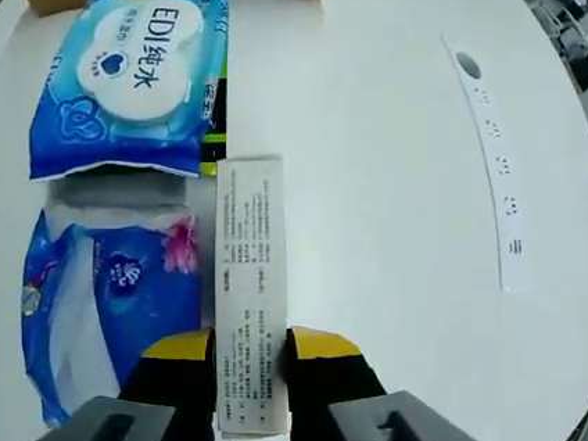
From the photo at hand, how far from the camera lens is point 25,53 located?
150 mm

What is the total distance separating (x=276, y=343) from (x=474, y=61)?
384 mm

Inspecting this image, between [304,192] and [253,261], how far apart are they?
0.089 meters

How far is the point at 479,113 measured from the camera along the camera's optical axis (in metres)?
0.257

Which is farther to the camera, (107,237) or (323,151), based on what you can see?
(323,151)

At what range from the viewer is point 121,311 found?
9.9cm

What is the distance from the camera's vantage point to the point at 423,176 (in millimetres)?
218

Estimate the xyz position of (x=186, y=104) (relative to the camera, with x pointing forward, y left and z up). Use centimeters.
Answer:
(14.2, 5.7, 6.3)

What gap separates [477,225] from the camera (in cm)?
22.7

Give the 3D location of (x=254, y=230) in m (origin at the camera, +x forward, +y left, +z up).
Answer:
(0.112, 0.015, -0.004)

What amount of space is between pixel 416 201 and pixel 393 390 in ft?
0.472

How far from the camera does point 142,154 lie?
0.126 metres

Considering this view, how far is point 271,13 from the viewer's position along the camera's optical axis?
0.701 feet

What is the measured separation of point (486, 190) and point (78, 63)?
0.343 meters

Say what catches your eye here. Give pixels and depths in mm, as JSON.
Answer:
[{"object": "slim white carton", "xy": [251, 276], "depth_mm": 111}, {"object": "table", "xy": [390, 207], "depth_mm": 205}]

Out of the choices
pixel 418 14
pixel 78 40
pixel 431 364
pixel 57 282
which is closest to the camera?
pixel 57 282

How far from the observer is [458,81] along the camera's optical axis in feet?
0.847

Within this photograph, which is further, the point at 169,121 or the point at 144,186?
the point at 144,186
